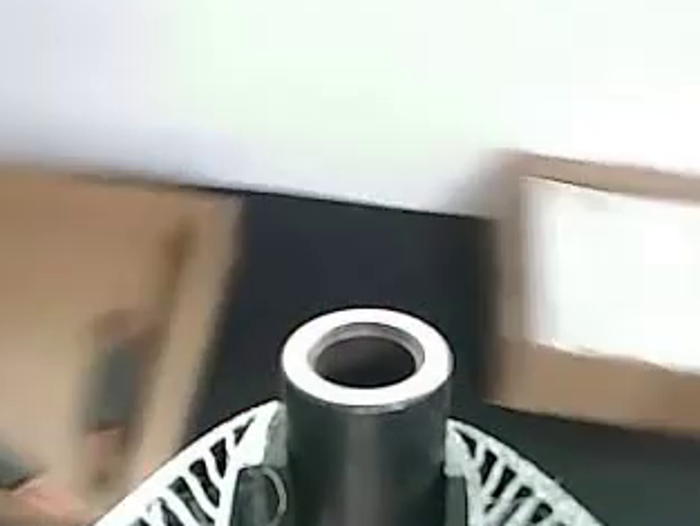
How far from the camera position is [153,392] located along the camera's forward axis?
1.295 feet

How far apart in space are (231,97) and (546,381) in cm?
19.1

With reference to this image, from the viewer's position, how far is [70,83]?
466mm

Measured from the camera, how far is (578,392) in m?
0.43

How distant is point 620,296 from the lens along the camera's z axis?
17.19 inches

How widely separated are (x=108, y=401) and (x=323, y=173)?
154 mm

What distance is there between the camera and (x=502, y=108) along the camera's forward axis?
45.7cm

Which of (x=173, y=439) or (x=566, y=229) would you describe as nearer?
(x=173, y=439)

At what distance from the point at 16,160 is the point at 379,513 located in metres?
0.42

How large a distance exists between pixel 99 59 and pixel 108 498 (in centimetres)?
18.9

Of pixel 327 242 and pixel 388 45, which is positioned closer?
pixel 388 45

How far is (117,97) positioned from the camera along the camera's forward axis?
470 millimetres

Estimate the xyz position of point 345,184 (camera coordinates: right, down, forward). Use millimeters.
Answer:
(-2, -39, 502)

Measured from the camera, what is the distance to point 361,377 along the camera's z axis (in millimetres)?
131

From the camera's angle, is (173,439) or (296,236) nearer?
(173,439)

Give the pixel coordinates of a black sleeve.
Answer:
(361, 502)

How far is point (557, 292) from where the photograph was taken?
0.43 meters

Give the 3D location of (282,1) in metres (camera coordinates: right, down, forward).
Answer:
(-0.027, -0.107, 0.422)
